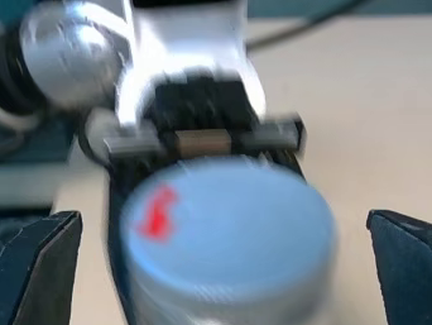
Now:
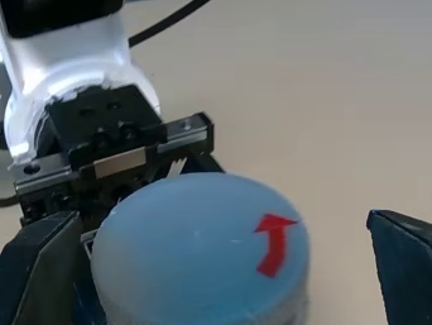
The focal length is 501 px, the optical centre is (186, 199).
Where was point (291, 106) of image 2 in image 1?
[419, 139]
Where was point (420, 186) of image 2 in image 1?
out of view
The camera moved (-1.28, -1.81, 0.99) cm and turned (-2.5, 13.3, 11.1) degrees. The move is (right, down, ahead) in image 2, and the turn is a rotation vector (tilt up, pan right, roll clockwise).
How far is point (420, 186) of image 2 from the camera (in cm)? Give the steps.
Match in image 1: out of view, so can't triangulate
Depth by eye ≈ 41.1 cm
